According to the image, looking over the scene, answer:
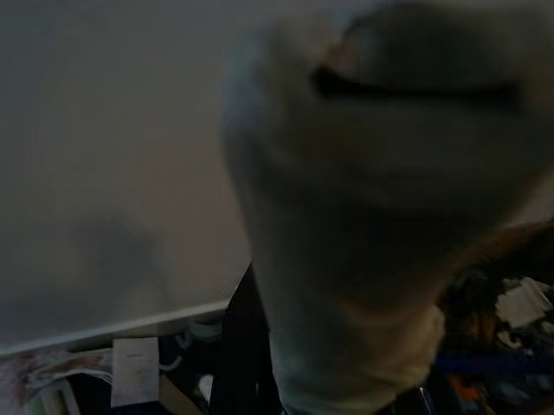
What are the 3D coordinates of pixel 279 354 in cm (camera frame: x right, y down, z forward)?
(-0.1, 2.9, 6.9)

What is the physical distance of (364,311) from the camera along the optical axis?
6.2cm

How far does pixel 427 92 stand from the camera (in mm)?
63

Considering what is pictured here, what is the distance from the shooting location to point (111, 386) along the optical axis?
0.670m

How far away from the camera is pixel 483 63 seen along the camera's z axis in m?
0.061

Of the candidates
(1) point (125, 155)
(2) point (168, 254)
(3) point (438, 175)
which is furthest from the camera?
(2) point (168, 254)

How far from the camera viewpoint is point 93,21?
26.8 cm

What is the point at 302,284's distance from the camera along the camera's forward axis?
0.063m

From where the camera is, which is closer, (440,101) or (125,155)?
(440,101)

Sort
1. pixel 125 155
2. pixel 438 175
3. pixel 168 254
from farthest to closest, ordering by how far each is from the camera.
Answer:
1. pixel 168 254
2. pixel 125 155
3. pixel 438 175

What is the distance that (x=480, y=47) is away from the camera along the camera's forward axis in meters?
0.060

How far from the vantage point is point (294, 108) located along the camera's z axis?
64mm

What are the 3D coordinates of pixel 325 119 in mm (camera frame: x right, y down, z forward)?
(7, -15, 61)

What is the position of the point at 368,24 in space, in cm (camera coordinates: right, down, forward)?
(1.6, -3.3, 6.5)

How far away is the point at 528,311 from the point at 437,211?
0.734m

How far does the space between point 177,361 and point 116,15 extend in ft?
2.127

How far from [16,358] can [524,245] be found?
1065mm

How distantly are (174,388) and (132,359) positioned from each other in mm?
102

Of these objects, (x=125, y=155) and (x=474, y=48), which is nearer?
(x=474, y=48)

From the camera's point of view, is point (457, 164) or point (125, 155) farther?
point (125, 155)

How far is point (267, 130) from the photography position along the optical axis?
0.209 ft

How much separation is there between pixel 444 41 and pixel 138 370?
775 millimetres

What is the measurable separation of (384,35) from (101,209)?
44.2 cm
